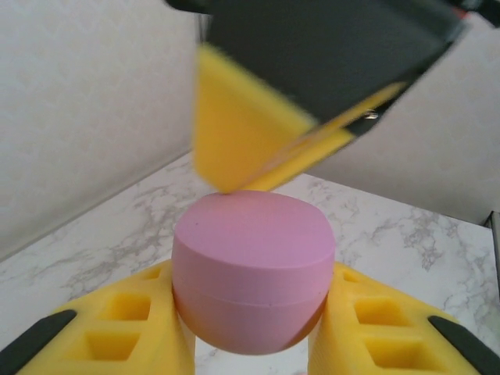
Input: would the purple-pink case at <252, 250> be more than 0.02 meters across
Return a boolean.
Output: True
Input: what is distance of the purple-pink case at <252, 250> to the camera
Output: About 0.061 meters.
